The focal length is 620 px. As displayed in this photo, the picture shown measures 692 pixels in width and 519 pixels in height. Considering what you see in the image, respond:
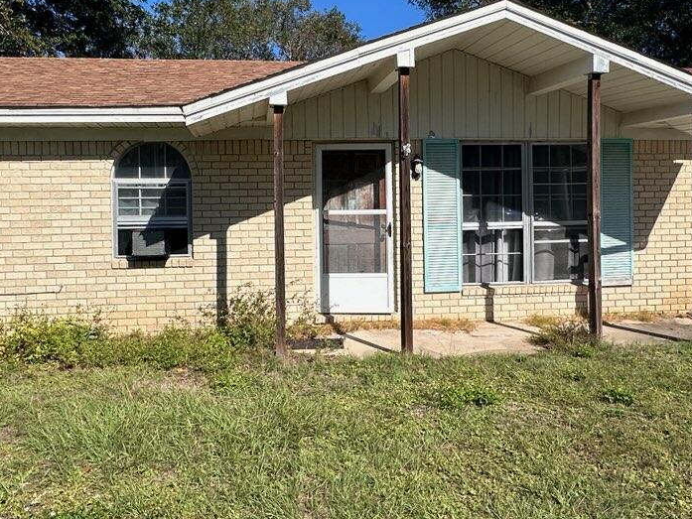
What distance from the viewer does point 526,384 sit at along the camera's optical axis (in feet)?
18.8

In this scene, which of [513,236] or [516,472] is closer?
[516,472]

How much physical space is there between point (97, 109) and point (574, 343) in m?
5.82

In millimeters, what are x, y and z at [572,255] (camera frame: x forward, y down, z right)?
(8661, -100, 3084)

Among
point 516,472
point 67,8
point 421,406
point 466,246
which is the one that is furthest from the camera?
point 67,8

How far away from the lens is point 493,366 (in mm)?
6274

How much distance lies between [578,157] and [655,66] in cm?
195

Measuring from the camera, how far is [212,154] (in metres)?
7.41

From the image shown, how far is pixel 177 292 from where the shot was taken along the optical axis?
7.51 m

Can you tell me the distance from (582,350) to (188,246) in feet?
15.1

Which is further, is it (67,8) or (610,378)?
(67,8)

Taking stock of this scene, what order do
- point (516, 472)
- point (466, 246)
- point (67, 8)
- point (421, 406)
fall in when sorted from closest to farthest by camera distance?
point (516, 472) < point (421, 406) < point (466, 246) < point (67, 8)

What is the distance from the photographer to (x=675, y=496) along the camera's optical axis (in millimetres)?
3702

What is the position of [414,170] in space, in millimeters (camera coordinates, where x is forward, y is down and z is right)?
(8039, -1193, 874)

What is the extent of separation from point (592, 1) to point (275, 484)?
71.6 ft

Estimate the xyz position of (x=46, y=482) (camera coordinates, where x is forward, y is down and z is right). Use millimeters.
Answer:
(3874, 1334, -1827)

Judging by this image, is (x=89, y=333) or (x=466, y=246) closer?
(x=89, y=333)

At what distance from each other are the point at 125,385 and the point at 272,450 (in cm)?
208

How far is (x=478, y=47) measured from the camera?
762cm

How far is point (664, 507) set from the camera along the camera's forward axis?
3.58 m

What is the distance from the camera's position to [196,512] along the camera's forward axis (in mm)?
3516

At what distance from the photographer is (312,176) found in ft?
25.9

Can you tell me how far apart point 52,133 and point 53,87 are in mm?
844
